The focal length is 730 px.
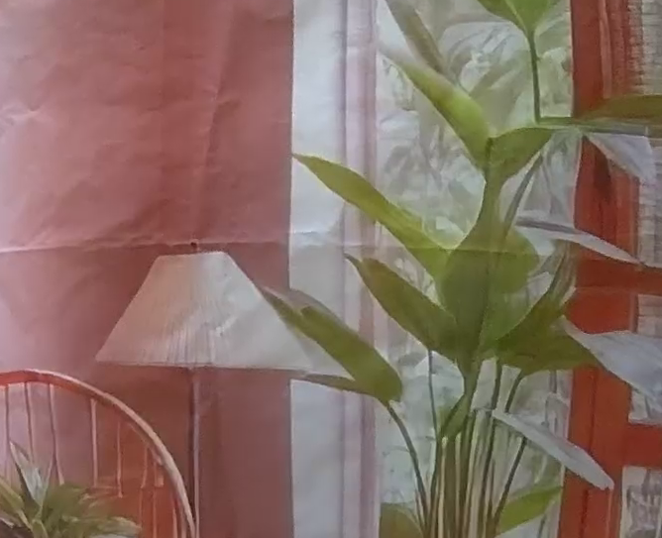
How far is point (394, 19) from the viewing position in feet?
2.483

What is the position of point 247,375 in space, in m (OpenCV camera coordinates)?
(-0.091, 0.114, 0.794)

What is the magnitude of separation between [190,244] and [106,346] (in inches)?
6.22

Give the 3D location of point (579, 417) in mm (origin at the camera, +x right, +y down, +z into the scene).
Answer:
(256, 145, 718)

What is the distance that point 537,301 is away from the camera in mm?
728

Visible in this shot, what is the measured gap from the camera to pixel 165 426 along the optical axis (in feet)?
2.674

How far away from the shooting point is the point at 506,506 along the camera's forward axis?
0.733m

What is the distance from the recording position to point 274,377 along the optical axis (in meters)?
0.788

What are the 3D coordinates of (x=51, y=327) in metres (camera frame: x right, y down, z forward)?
(-0.337, 0.059, 0.846)

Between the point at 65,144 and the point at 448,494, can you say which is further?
the point at 65,144

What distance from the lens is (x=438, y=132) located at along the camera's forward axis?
2.458ft

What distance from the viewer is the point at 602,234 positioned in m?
0.714

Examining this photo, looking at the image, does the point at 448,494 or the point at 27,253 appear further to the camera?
the point at 27,253

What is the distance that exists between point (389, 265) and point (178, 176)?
0.831ft

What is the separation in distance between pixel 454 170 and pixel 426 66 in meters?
0.115

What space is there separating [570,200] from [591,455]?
26.4 centimetres

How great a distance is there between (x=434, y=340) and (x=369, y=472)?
0.522ft

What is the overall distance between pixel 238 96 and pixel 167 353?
0.972 feet

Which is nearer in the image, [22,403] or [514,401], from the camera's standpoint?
[514,401]

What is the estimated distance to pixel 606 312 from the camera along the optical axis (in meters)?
0.713

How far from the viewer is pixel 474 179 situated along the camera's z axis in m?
0.741
